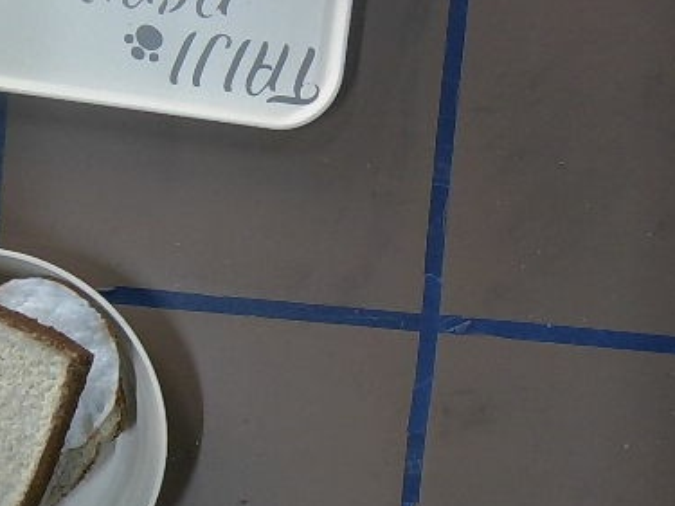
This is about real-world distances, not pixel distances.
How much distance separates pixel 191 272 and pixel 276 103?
103 mm

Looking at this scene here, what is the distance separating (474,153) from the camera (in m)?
0.463

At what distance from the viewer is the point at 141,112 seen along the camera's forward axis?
1.526ft

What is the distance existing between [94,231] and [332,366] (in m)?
0.150

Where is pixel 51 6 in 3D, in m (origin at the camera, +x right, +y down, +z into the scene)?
(-0.153, -0.132, 0.464)

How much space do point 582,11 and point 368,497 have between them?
0.964 feet

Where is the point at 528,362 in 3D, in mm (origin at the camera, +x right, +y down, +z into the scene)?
(107, 61, 462)

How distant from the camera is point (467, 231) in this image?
0.463 m

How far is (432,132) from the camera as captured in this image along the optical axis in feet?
1.519

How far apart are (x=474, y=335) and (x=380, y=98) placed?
141mm

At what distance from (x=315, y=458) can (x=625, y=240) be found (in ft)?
0.692

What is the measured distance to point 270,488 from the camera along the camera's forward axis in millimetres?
464

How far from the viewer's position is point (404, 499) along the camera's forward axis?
1.517 ft

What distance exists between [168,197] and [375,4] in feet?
0.506

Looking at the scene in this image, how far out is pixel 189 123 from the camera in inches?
18.30

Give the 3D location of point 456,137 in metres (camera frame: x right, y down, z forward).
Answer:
(0.065, -0.063, 0.463)

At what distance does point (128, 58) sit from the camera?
464 mm

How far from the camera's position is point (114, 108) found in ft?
1.527
